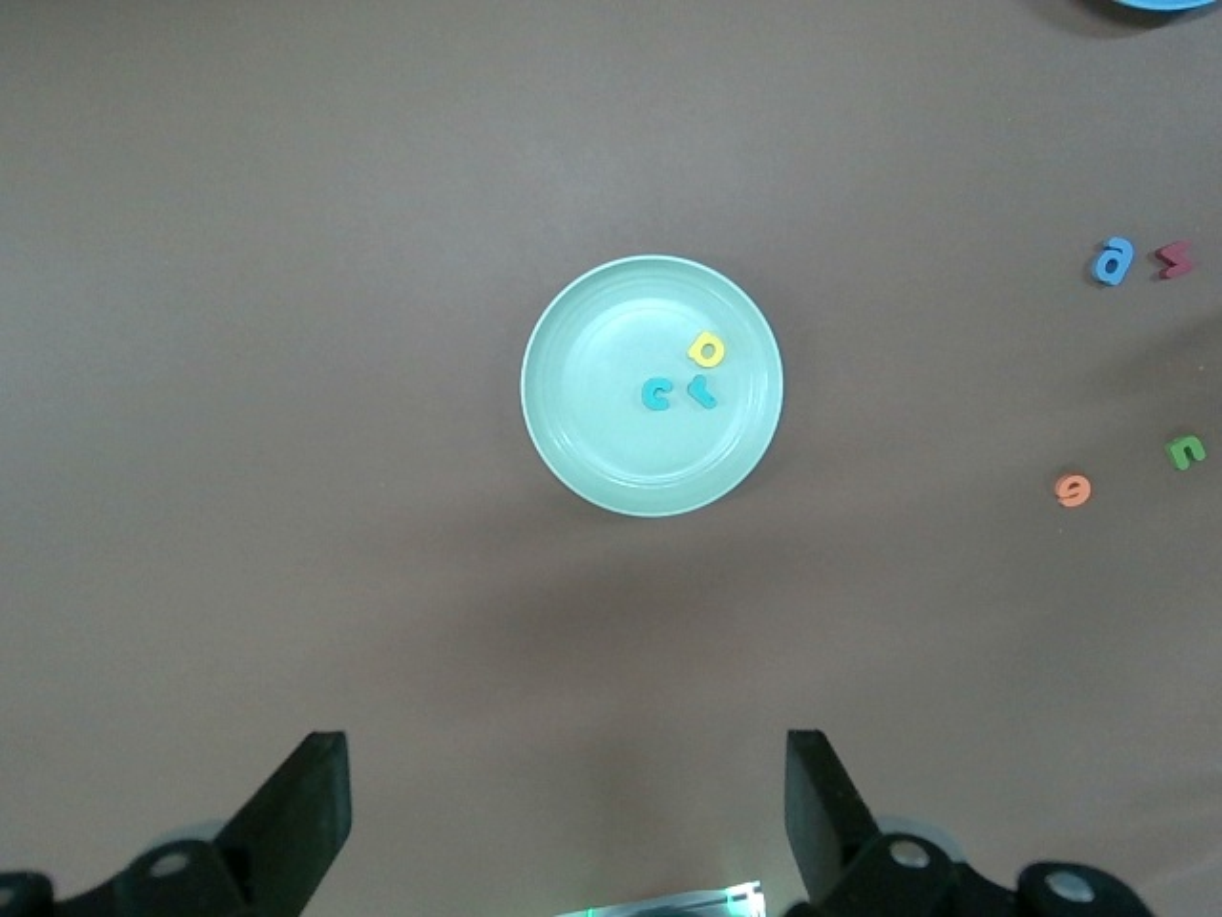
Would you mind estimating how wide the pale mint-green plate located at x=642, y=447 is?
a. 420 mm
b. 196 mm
b
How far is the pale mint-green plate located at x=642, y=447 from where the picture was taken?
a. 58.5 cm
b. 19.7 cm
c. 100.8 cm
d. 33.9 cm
a
